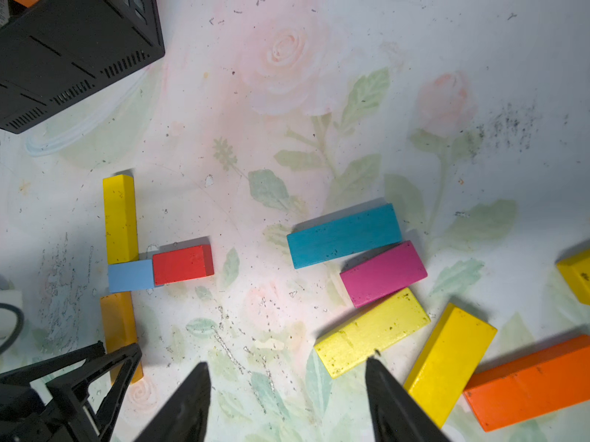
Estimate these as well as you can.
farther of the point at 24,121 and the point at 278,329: The point at 24,121
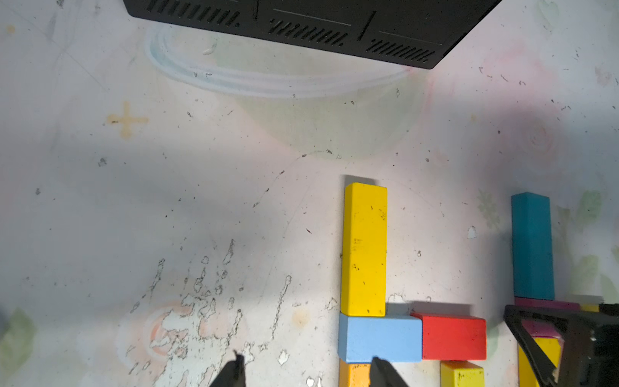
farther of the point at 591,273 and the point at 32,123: The point at 591,273
